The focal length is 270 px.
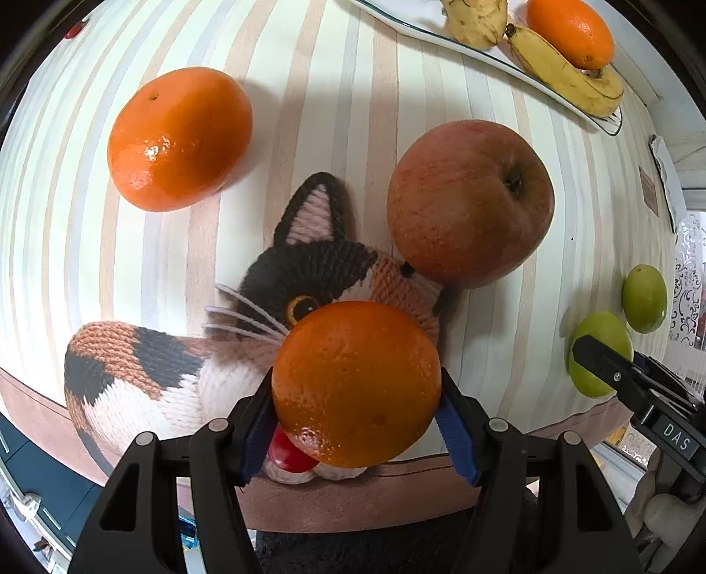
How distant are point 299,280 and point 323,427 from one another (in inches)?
2.48

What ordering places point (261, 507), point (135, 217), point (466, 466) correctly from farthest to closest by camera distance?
point (261, 507) → point (135, 217) → point (466, 466)

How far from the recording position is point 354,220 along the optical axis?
116 millimetres

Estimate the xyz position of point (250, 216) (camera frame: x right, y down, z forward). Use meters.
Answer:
(-0.045, -0.037, 0.109)

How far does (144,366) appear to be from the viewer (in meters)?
0.109

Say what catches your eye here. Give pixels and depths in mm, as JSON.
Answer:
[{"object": "striped tablecloth", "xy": [336, 131], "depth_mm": 108}, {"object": "knitted cat mat", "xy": [211, 354], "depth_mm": 114}, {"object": "red apple", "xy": [469, 204], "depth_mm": 64}]

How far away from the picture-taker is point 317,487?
133 mm

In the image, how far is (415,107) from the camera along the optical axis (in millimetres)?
111

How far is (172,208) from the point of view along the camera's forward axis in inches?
3.25

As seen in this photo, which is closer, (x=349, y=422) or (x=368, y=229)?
(x=349, y=422)

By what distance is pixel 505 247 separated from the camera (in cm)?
6.7

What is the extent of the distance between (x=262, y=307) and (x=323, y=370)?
50 millimetres

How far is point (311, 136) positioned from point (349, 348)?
0.311ft

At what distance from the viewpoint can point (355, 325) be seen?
0.086 meters

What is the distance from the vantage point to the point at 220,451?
62 mm

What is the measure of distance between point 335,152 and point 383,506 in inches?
8.30

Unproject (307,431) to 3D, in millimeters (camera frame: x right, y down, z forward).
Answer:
(-16, 44, 81)

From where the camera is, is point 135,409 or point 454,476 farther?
point 454,476
